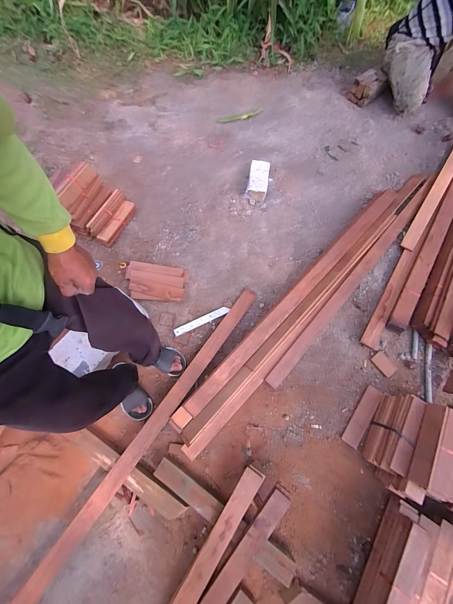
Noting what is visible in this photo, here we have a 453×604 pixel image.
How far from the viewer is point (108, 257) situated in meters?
1.267

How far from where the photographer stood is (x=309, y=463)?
38.47 inches

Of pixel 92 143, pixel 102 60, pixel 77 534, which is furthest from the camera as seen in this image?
pixel 102 60

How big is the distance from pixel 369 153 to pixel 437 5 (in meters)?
0.736

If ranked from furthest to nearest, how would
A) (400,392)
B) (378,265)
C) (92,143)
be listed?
1. (92,143)
2. (378,265)
3. (400,392)

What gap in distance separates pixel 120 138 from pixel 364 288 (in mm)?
1749

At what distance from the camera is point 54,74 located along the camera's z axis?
1.889 m

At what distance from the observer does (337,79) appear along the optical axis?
5.817 feet

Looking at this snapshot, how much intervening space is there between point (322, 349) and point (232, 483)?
0.666 m

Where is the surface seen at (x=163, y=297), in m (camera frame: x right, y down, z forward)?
(-0.297, -0.024, 1.150)

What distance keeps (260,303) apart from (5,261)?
3.133ft

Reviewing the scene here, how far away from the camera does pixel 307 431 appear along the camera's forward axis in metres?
1.017

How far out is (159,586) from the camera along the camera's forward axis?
2.681ft

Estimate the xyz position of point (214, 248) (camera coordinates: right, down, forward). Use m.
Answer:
(-0.063, -0.284, 1.286)

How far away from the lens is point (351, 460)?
991 mm

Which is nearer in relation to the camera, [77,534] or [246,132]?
[77,534]

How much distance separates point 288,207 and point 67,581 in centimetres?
180.6

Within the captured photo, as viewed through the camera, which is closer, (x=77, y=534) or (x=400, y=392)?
(x=77, y=534)

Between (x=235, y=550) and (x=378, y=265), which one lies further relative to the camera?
(x=378, y=265)

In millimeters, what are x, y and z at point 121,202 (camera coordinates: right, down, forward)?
(-564, -535, 1300)

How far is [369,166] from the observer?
1.486 metres

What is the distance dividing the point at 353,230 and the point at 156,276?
1042mm

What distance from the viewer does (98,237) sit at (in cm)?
122.7
